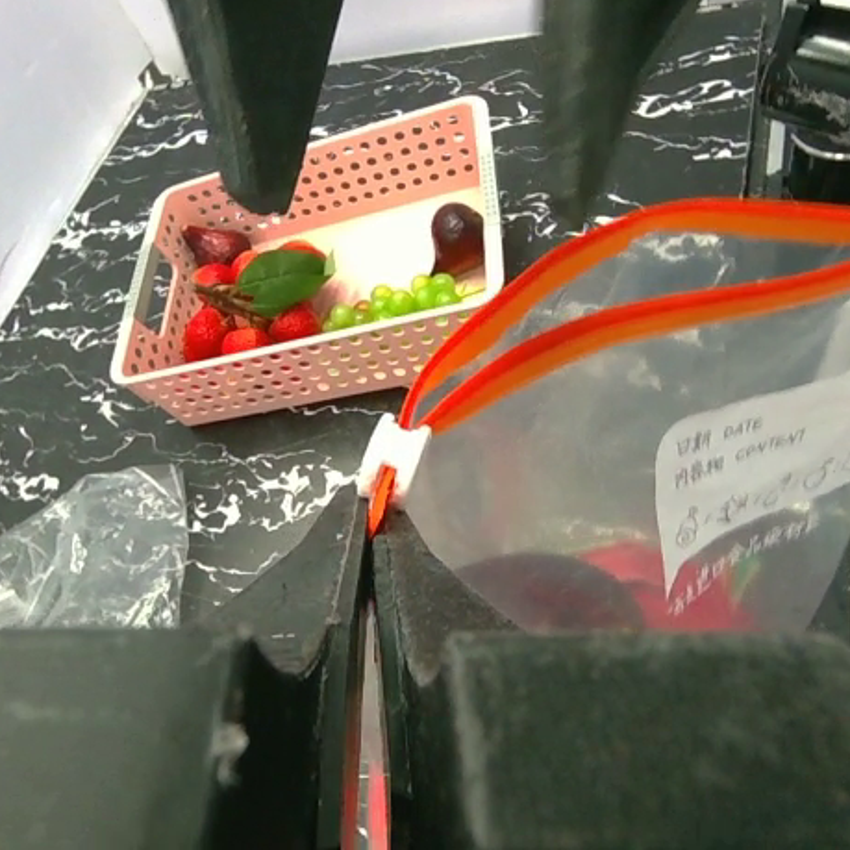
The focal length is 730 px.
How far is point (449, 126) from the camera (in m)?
0.571
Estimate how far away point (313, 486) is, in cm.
52.0
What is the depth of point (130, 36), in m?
0.928
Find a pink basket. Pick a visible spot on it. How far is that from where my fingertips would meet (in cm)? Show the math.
Where the fingertips would meet: pixel (368, 503), depth ~ 14.9 cm
Pink basket: pixel (376, 182), depth ~ 61.7 cm
Forward = object depth - fingertip depth = 61.7 - 14.9 = 46.8 cm
Right of the fingertips ~ 0.1 cm
Down from the fingertips ~ -21.3 cm
Distance = sqrt(forward**2 + right**2 + down**2) = sqrt(46.8**2 + 0.1**2 + (-21.3)**2) = 51.4 cm
